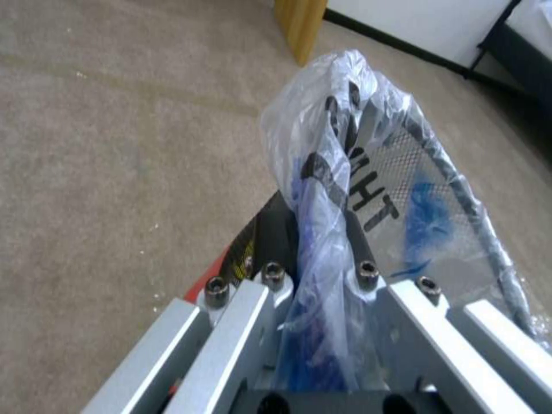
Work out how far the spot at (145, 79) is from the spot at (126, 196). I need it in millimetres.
315 millimetres
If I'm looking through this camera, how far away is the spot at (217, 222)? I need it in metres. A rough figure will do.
0.59 metres
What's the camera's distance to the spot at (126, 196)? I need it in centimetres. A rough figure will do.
54 centimetres
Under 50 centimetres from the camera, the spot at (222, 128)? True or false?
false
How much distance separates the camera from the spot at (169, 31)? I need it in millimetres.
899 millimetres
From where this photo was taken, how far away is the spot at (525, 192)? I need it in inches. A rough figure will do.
53 inches
